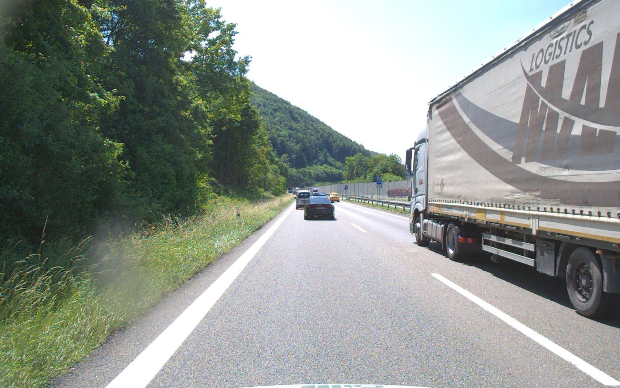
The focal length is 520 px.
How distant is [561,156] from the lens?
24.1ft

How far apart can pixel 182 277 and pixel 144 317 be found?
236 centimetres

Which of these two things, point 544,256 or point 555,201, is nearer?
point 555,201

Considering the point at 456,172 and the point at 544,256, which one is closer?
the point at 544,256

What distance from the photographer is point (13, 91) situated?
8283mm

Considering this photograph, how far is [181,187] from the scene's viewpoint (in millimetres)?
24378

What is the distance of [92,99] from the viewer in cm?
1249

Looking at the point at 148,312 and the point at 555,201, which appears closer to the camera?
the point at 148,312

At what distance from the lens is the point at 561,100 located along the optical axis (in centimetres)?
739

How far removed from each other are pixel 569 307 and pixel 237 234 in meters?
11.9

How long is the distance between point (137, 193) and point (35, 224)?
7717 mm

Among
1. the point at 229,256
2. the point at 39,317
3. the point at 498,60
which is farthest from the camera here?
the point at 229,256

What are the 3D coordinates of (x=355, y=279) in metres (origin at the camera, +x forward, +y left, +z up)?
(9.41, -0.74, -1.53)

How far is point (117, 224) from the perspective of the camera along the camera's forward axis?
52.5 feet

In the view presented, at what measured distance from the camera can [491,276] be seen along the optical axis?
1002cm

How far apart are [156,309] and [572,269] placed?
567 centimetres

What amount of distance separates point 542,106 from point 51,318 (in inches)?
281

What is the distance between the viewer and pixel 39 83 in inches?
371

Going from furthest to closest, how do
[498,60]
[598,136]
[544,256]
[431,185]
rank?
[431,185] → [498,60] → [544,256] → [598,136]

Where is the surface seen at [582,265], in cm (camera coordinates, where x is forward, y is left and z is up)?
(697, -357, -95)

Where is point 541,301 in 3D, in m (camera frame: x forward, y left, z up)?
(7.63, -3.31, -1.54)

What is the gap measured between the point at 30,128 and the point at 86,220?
6044 millimetres

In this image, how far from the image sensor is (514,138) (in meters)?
8.96
